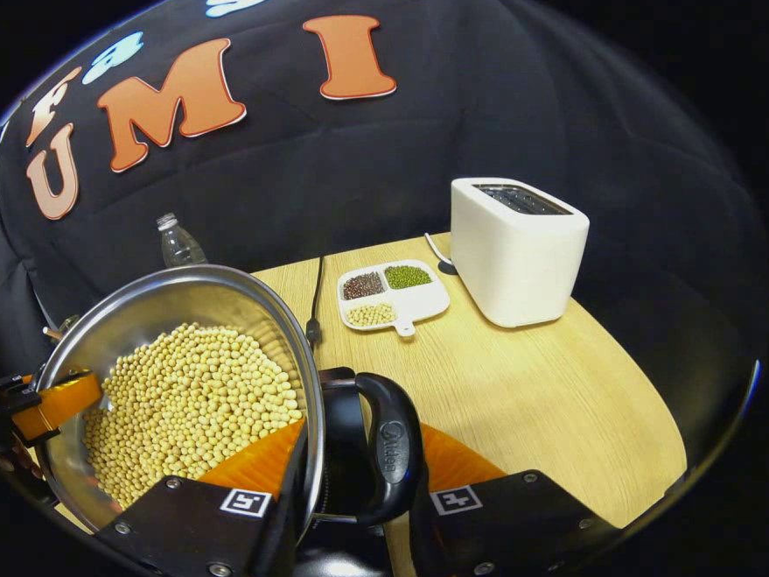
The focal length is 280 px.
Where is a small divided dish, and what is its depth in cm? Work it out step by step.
Position in the image: (421, 300)
Edge pixels: (338, 308), (446, 291)
Apparent size = sqrt((446 - 338)^2 + (308 - 291)^2) = 109 px
Physical size: about 15.0 cm
Depth = focal length * physical size / apparent size = 280 * 15.0 / 109 = 38.5 cm
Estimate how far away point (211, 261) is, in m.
0.628
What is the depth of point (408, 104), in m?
0.429
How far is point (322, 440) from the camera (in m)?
0.098
